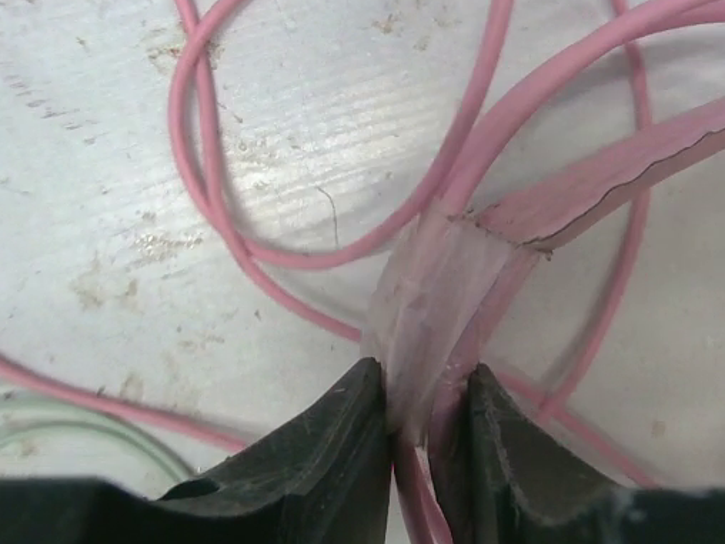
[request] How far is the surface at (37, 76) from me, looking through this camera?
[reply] 19.3 cm
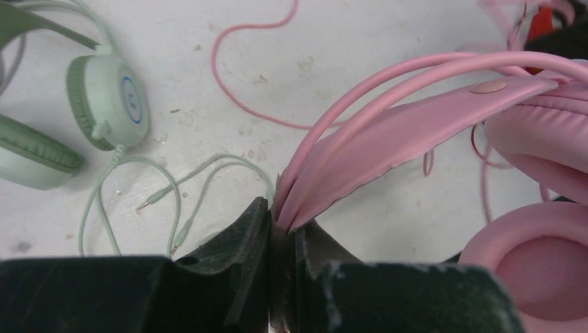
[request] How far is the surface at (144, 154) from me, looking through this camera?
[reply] 37.8 cm
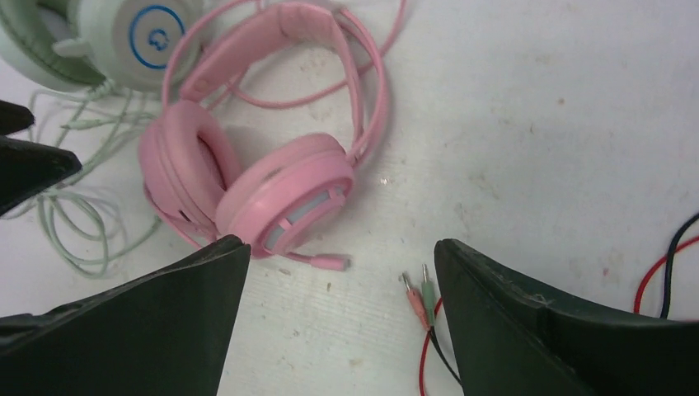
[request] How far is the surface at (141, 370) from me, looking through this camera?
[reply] 7.2 cm
